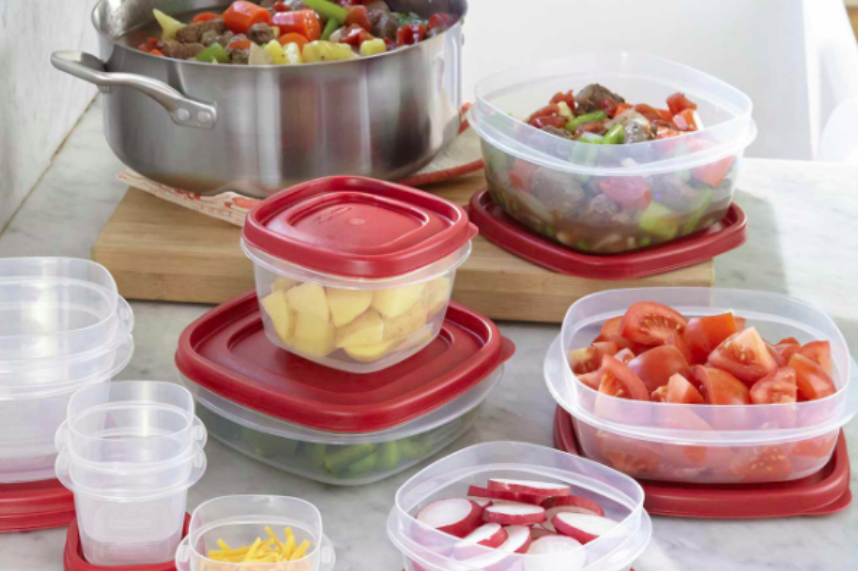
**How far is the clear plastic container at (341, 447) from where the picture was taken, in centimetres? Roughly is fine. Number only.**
122

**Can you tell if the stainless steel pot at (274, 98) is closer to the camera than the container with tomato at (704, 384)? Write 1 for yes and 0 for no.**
0

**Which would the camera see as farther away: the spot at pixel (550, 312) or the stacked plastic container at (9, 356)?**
spot at pixel (550, 312)

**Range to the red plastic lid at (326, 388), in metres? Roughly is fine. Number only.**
1.23

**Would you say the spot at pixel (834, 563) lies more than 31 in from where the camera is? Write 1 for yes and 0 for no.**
1

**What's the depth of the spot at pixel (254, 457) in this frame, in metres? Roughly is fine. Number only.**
1.25

